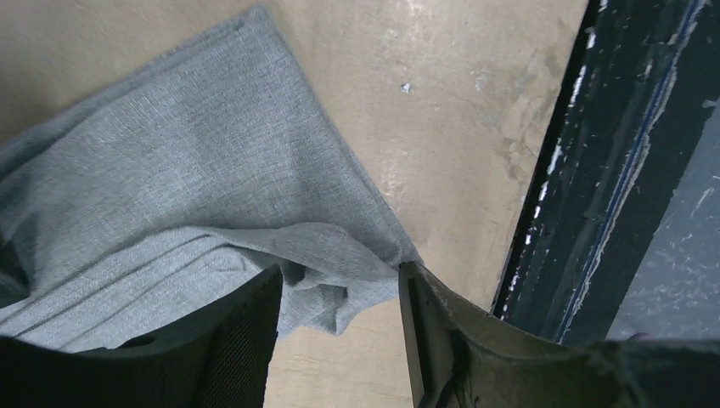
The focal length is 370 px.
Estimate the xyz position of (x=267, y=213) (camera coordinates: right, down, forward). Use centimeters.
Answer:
(-5.3, 0.3, 19.9)

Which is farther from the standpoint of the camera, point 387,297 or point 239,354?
point 387,297

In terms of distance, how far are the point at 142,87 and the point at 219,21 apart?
0.146ft

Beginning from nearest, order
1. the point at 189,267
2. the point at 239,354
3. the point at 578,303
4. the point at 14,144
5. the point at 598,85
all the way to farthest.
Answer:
the point at 239,354 < the point at 14,144 < the point at 189,267 < the point at 598,85 < the point at 578,303

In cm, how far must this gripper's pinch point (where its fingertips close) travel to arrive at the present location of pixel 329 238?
5.2

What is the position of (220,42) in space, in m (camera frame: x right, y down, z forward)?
(-0.064, -0.073, 0.160)

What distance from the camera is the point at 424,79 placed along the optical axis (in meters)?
0.19

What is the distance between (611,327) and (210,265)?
12.70 inches

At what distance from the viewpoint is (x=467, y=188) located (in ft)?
0.74

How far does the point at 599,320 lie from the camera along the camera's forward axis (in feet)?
0.98

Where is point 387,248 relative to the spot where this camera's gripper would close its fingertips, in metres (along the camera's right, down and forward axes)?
(0.021, 0.000, 0.072)

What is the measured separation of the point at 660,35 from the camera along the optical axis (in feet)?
0.70

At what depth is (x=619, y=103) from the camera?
22.6 centimetres

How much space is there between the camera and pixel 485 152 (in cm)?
22.0

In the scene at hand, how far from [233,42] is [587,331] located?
332mm

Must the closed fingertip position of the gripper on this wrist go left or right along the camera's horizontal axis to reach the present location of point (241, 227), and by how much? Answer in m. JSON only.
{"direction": "left", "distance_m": 0.059}

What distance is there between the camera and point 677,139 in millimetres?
245

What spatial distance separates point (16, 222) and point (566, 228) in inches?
12.49

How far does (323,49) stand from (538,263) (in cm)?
20.6

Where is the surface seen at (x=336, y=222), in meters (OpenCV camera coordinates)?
(-0.016, 0.008, 0.209)

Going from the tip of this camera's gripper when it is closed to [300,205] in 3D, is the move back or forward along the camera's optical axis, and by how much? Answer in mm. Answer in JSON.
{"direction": "forward", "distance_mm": 54}

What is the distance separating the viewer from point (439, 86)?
197mm

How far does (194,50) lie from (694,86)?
0.29 metres

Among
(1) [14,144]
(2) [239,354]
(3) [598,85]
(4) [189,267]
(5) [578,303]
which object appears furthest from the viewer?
(5) [578,303]

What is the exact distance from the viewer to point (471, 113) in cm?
20.8

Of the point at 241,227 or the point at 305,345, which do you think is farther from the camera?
the point at 305,345

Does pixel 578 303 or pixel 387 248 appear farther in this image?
pixel 578 303
